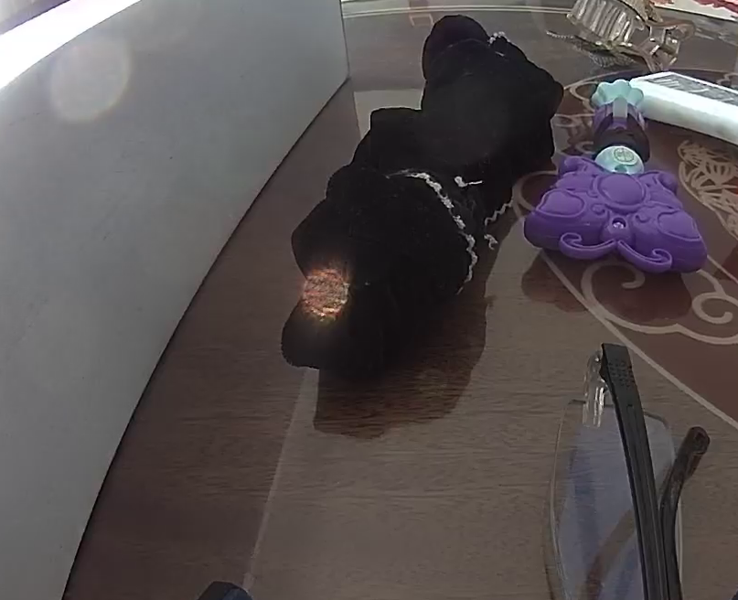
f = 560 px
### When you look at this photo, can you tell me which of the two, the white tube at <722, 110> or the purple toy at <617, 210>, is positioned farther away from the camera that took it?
the white tube

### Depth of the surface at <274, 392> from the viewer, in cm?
15.4cm

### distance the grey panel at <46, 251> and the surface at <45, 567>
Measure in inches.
3.0in

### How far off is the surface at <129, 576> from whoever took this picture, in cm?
12.0cm

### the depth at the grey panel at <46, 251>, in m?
0.122m

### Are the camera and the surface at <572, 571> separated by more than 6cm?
yes

